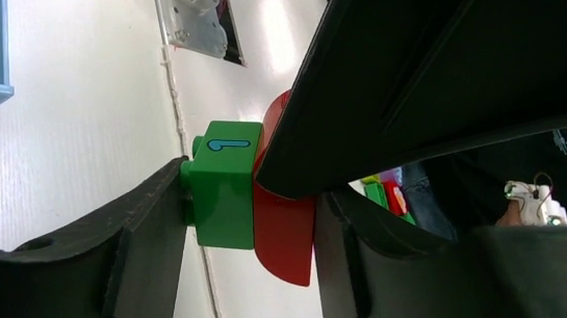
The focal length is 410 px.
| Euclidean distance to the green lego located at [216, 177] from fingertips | 2.7 cm. |
